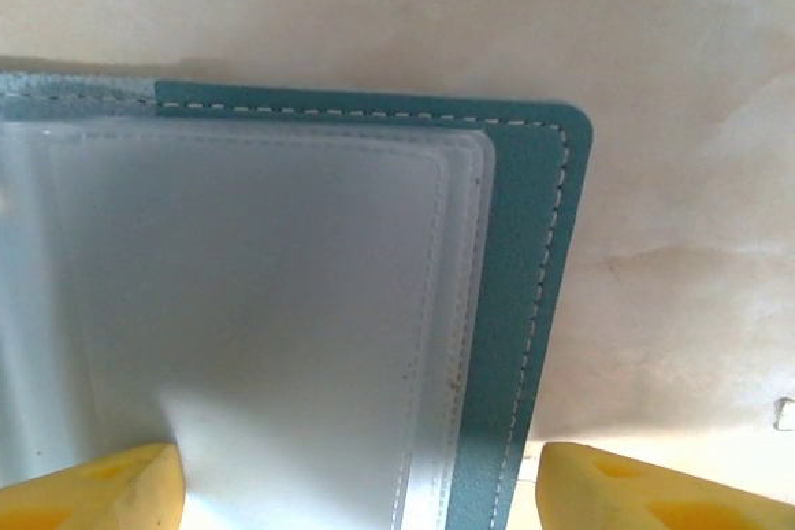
What lateral and vertical jog brings the TCP onto the line toward the card holder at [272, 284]? Round it. Reply in plain English.
Answer:
The sideways and vertical offset from the gripper's axis to the card holder is 1 centimeter to the left and 4 centimeters up.
camera to the card holder distance pls
Round it. Reply in plain English.
Answer:
Looking through the camera, the card holder is about 8 centimeters away.
